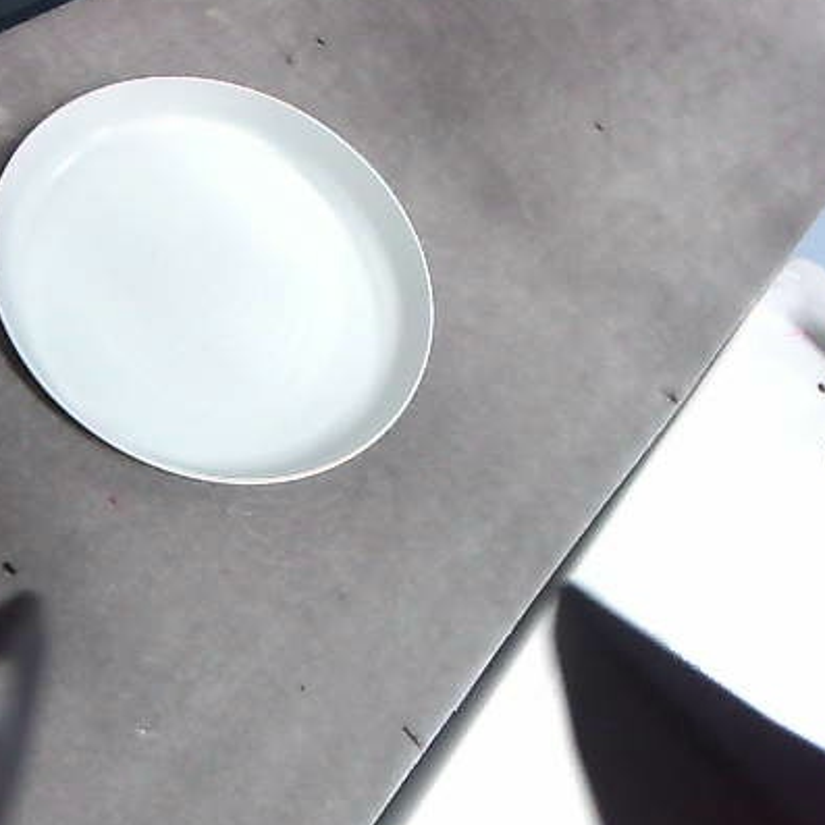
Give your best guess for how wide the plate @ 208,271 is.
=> 187 millimetres
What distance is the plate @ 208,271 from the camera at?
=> 397 millimetres
